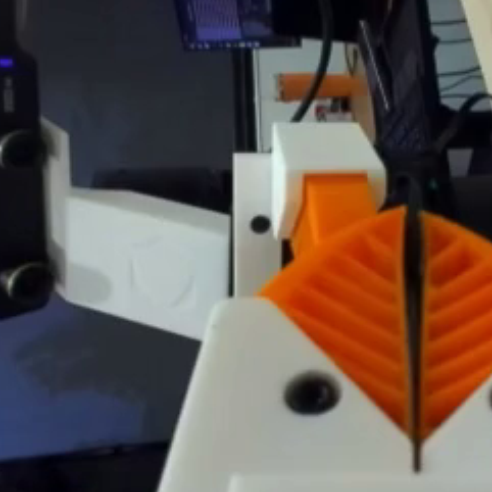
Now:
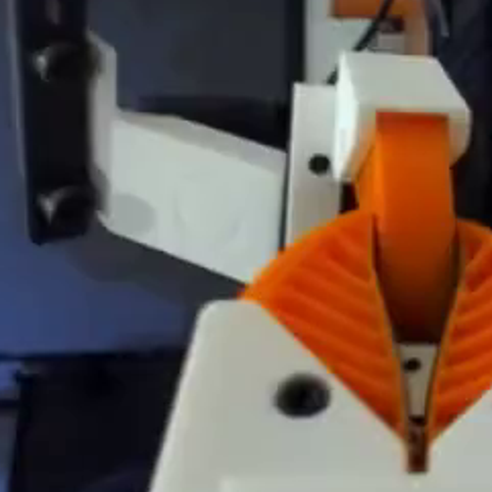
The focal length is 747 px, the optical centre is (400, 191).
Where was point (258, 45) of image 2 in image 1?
[209, 131]
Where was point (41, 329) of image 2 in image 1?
out of view
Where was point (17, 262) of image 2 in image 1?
out of view
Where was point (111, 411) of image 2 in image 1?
out of view
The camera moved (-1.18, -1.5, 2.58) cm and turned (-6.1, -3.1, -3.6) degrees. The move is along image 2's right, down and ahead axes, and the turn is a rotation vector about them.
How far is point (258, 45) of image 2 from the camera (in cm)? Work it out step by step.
Same point in image 1: (209, 131)
Lens distortion: small
With the camera's turn undone = (209, 131) rotated by (6.1, 3.1, 3.6) degrees = (256, 40)
Parallax in y = 40 - 45 = -5 px, too small to triangulate
Depth ≈ 172.5 cm
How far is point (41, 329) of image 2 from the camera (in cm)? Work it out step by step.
Same point in image 1: out of view, so can't triangulate
Depth ≈ 170.9 cm
